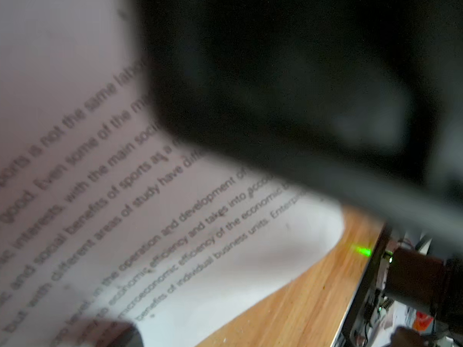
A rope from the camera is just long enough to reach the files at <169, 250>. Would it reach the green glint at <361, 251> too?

No

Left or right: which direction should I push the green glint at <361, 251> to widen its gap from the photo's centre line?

Right

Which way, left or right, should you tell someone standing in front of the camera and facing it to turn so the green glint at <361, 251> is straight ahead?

Left

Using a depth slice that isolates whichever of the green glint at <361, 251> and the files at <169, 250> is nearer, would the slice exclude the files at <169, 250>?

No

